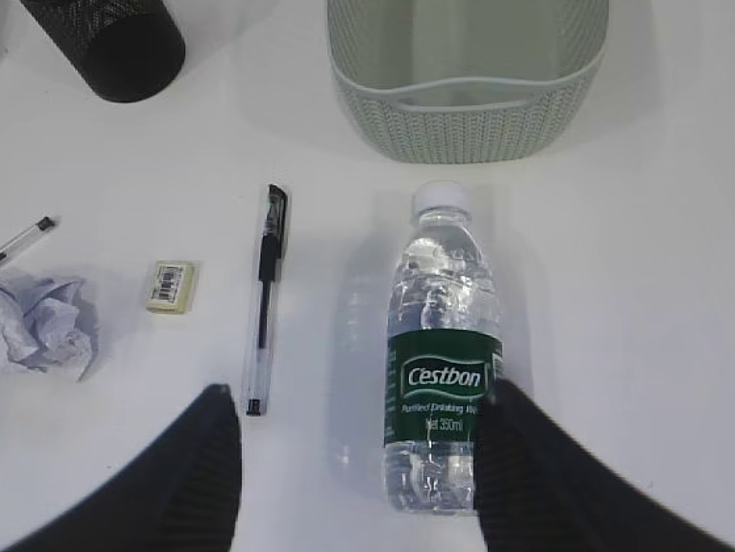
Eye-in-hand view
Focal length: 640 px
Camera-to-spot at [263, 168] range (mm)? Number only.
Answer:
439
Estimate, in the real 3D scene, the distance from the spot at [197, 28] to the spot at [299, 214]. In mm, please. Number only.
Answer:
190
Can you see whether the spot at [600, 408] or the spot at [197, 28] is farther from the camera?
Answer:
spot at [197, 28]
what's the real distance the spot at [154, 101] to the spot at [308, 481]
In mm, please. Number only.
Answer:
297
Taking 900 mm as the threshold, is the spot at [154, 101] beyond it from the camera? Return a boolean.
Answer:
false
Depth to the spot at [308, 481], please. In mm, please. Number only.
Answer:
356
What distance is the spot at [299, 214] from the camera at (mm)? Number only.
Answer:
421
